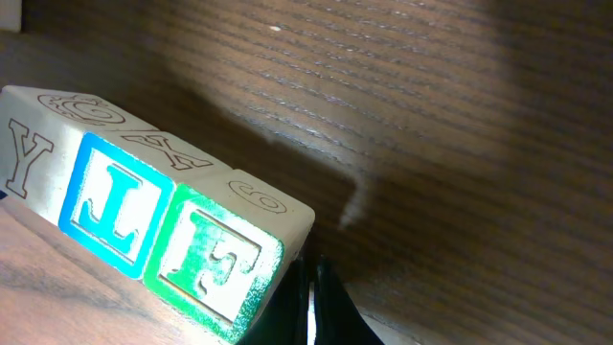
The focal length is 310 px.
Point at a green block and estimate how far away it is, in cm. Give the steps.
Location: (215, 259)
Edges: (158, 235), (263, 296)
Span in pixels = sqrt((263 - 158)^2 + (296 - 235)^2) = 121 px
Real span ≈ 2.9 cm
Distance from the camera = focal length * real span / span in pixels = 310 * 2.9 / 121 = 7.4 cm
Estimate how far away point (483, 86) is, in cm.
8.0
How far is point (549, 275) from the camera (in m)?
0.08
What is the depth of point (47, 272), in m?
0.13
